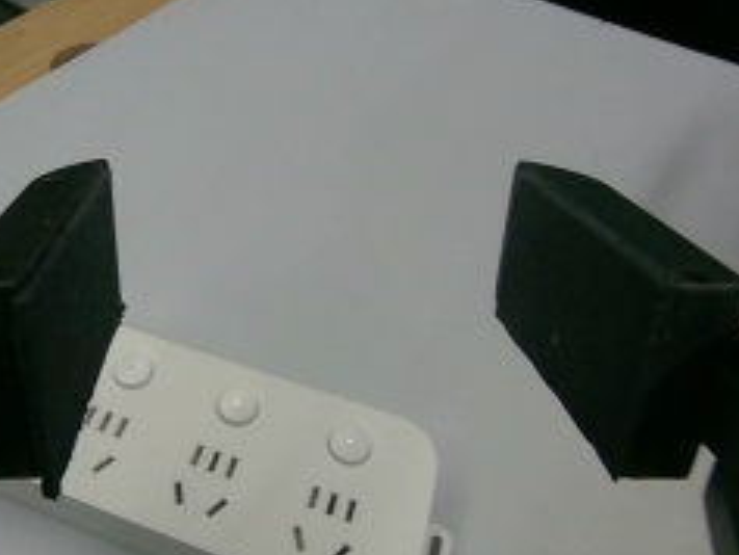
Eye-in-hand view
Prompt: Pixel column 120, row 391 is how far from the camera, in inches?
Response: 9.5 in

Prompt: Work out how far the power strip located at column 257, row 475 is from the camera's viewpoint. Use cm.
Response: 23.1 cm

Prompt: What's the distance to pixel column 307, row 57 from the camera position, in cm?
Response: 43.4 cm

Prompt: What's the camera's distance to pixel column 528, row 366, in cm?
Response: 30.8 cm

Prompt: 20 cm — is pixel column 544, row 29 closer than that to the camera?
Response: no

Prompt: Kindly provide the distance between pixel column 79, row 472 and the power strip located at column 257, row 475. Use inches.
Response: 2.4 in

